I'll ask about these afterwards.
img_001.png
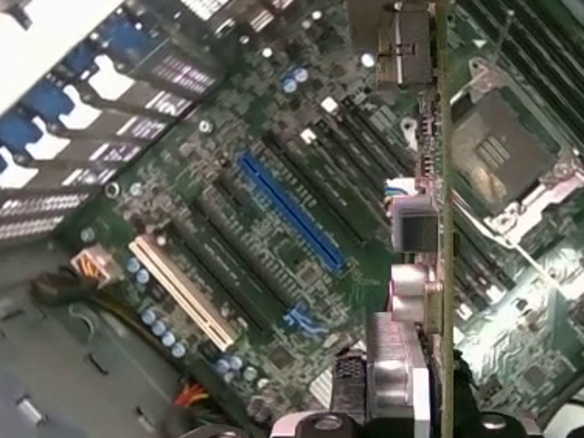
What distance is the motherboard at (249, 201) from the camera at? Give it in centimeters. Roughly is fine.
I'd estimate 38 cm.
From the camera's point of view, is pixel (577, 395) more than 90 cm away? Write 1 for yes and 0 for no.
0
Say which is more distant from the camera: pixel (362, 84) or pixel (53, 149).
The farther one is pixel (362, 84).
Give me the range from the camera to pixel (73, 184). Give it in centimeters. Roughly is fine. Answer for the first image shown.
About 35 cm.
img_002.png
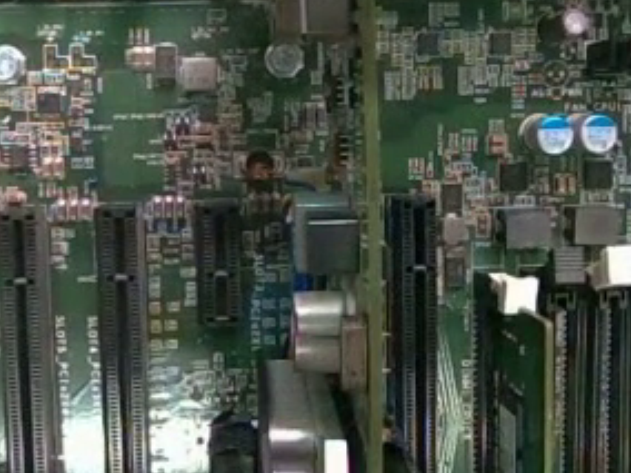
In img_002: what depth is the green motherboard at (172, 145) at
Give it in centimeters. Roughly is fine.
Approximately 18 cm.
